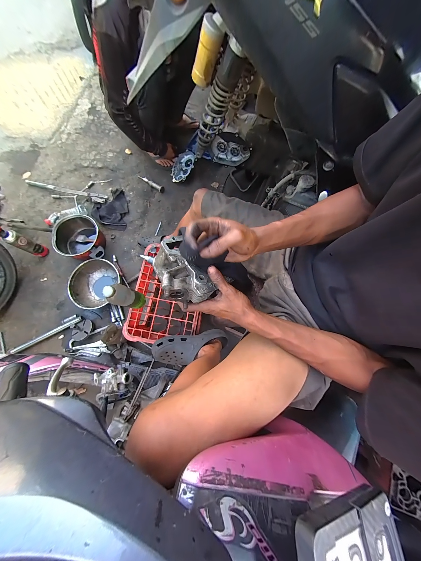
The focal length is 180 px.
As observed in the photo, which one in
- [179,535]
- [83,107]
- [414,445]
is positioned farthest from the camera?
[83,107]

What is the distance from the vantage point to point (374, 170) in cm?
27.0

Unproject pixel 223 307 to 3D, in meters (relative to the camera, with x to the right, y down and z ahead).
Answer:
(0.022, 0.047, 0.311)

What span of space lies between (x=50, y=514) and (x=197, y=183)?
1.273m

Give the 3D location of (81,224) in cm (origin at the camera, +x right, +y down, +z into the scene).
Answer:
(-74.4, -32.1, 102.3)

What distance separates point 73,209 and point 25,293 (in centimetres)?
53.9

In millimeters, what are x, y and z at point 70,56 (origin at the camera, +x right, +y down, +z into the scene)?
(-1174, -1881, 1488)

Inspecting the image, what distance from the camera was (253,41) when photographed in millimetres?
279

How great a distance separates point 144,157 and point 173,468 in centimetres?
149.5

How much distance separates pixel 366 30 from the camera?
222mm

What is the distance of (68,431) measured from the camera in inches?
6.81

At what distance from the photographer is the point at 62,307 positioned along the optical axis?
0.937 metres

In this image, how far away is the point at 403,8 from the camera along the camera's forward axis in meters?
0.216

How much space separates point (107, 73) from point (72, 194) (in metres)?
0.671

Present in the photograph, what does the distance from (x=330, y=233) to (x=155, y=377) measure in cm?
81.5

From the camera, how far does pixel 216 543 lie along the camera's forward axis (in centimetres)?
13.4

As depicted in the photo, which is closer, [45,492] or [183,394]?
[45,492]

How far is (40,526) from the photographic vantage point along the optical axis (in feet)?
0.390

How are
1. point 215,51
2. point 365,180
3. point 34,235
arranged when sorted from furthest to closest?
point 34,235
point 215,51
point 365,180

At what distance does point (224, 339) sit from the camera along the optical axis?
2.291 ft

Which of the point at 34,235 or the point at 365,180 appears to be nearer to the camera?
the point at 365,180

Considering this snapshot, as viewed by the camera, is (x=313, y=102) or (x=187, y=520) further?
(x=313, y=102)

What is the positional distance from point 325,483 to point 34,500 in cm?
30.7
